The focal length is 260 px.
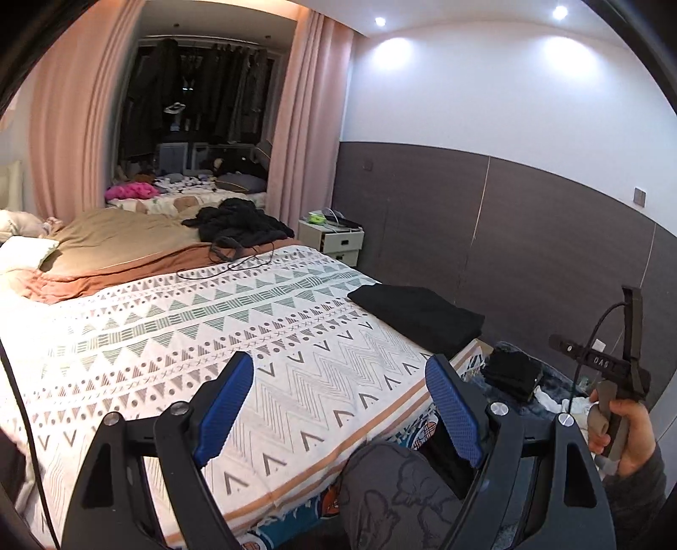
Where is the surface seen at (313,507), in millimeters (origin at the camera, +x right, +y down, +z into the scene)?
(-41, 388, 334)

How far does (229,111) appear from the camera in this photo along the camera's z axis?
1.608 meters

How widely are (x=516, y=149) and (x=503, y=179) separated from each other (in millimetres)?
219

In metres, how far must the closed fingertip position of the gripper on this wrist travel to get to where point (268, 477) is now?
0.315

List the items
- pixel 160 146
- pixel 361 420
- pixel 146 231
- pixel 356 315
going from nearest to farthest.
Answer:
pixel 361 420 < pixel 356 315 < pixel 146 231 < pixel 160 146

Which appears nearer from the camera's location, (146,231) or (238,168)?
(146,231)

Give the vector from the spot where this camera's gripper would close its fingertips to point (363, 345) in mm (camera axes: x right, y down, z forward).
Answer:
(67, 113, 508)

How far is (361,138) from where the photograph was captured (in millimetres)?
1826

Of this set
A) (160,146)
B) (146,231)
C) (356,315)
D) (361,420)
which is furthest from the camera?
(160,146)

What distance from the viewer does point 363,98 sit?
67.98 inches

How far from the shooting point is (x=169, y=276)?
0.785 metres

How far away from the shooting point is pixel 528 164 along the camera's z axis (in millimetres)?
1055

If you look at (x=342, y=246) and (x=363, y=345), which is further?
(x=342, y=246)

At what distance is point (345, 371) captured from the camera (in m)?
0.545

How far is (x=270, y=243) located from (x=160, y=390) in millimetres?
849

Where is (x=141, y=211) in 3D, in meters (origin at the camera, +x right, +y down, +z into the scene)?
(-1.226, -0.470, 1.247)

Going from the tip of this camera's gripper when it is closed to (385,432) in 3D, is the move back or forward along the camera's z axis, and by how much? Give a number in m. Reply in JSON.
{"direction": "forward", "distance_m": 0.302}

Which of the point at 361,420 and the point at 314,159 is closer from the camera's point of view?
the point at 361,420

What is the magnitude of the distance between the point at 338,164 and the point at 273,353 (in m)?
1.886

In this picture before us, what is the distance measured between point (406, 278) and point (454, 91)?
1.374 metres

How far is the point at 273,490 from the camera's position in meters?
0.280

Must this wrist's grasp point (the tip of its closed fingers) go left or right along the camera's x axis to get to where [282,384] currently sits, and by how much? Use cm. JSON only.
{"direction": "left", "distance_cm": 10.7}

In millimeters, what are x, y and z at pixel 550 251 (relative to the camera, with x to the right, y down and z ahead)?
(1152, -190, 1050)

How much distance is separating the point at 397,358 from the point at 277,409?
31.6 cm

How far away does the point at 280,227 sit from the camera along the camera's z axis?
4.338 feet

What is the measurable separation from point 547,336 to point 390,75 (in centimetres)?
212.4

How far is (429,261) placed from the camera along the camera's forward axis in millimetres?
1615
